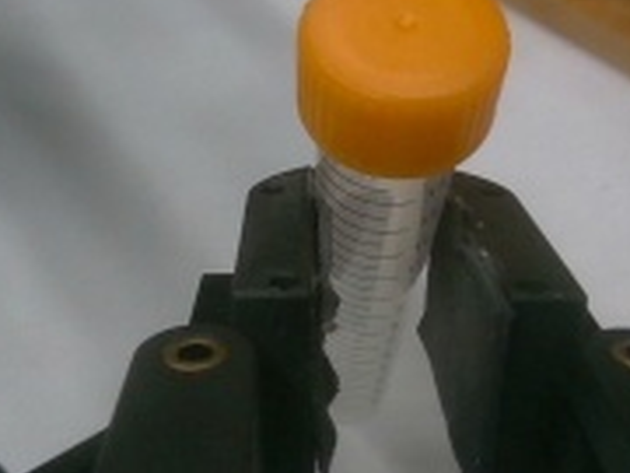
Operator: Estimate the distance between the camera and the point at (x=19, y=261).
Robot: Roughly 23.6 centimetres
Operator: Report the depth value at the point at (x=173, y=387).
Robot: Roughly 6.6 centimetres
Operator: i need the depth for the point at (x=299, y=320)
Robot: Roughly 7.6 centimetres
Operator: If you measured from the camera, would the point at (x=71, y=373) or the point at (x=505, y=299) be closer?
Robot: The point at (x=505, y=299)
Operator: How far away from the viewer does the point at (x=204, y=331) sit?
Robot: Roughly 7.4 centimetres
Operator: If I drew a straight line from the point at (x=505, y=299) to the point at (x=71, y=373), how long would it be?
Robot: Roughly 16.8 centimetres
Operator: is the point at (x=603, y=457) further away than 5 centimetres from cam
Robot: Yes
